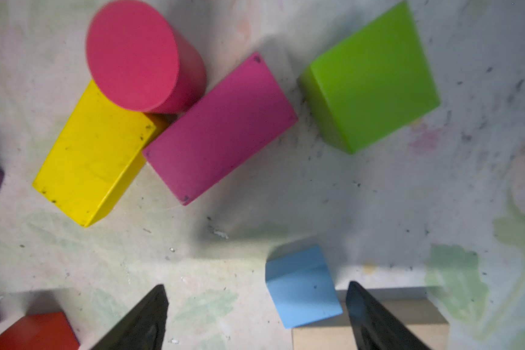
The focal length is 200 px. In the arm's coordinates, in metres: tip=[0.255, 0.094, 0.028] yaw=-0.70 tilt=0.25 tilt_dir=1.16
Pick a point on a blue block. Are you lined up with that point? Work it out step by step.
Blue block: at (298, 278)
Where the gripper would land: (255, 267)
Error right in the image ~ 0.020 m
Error up in the image ~ 0.005 m (as if seen from straight overhead; perspective puts the point's pixel below the landing spot)
Image right, in the arm's axes = (cos(yaw), sin(yaw)) = (cos(-0.70), sin(-0.70)) = (0.765, -0.644)
Image up, in the arm's axes = (-sin(yaw), cos(yaw)) = (0.644, 0.765)
Move = error right * image right + error up * image up = 0.020 * (0.765, -0.644) + 0.005 * (0.644, 0.765) = (0.019, -0.009) m
Target = tip + move = (0.255, 0.094) + (0.019, -0.009) = (0.274, 0.085) m
Length of the move = sqrt(0.019**2 + (-0.009)**2) = 0.021 m
Lined up (within 0.02 m)? 0.021 >= 0.02, so no
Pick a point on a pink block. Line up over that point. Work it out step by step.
Pink block: at (243, 114)
Where the gripper would land: (255, 267)
Error right in the image ~ -0.004 m
Error up in the image ~ 0.073 m
Image right, in the arm's axes = (cos(yaw), sin(yaw)) = (cos(-0.70), sin(-0.70)) = (0.765, -0.644)
Image up, in the arm's axes = (-sin(yaw), cos(yaw)) = (0.644, 0.765)
Move = error right * image right + error up * image up = -0.004 * (0.765, -0.644) + 0.073 * (0.644, 0.765) = (0.044, 0.058) m
Target = tip + move = (0.255, 0.094) + (0.044, 0.058) = (0.299, 0.152) m
Length of the move = sqrt(0.044**2 + 0.058**2) = 0.073 m
Lined up to begin with (within 0.02 m)? 0.073 >= 0.02, so no
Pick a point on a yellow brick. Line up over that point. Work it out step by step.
Yellow brick: at (94, 162)
Where the gripper would land: (255, 267)
Error right in the image ~ -0.069 m
Error up in the image ~ 0.056 m
Image right, in the arm's axes = (cos(yaw), sin(yaw)) = (cos(-0.70), sin(-0.70)) = (0.765, -0.644)
Image up, in the arm's axes = (-sin(yaw), cos(yaw)) = (0.644, 0.765)
Move = error right * image right + error up * image up = -0.069 * (0.765, -0.644) + 0.056 * (0.644, 0.765) = (-0.017, 0.087) m
Target = tip + move = (0.255, 0.094) + (-0.017, 0.087) = (0.238, 0.181) m
Length of the move = sqrt((-0.017)**2 + 0.087**2) = 0.089 m
Lined up to begin with (within 0.02 m)? 0.089 >= 0.02, so no
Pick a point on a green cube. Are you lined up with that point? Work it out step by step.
Green cube: at (367, 85)
Where the gripper would land: (255, 267)
Error right in the image ~ 0.034 m
Error up in the image ~ 0.081 m
Image right, in the arm's axes = (cos(yaw), sin(yaw)) = (cos(-0.70), sin(-0.70)) = (0.765, -0.644)
Image up, in the arm's axes = (-sin(yaw), cos(yaw)) = (0.644, 0.765)
Move = error right * image right + error up * image up = 0.034 * (0.765, -0.644) + 0.081 * (0.644, 0.765) = (0.078, 0.040) m
Target = tip + move = (0.255, 0.094) + (0.078, 0.040) = (0.333, 0.134) m
Length of the move = sqrt(0.078**2 + 0.040**2) = 0.088 m
Lined up (within 0.02 m)? 0.088 >= 0.02, so no
